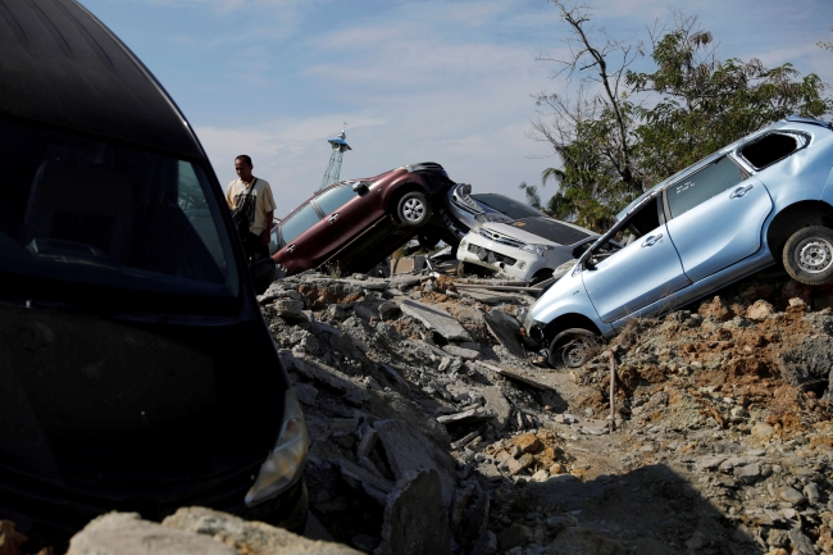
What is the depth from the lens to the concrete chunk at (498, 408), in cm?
796.9
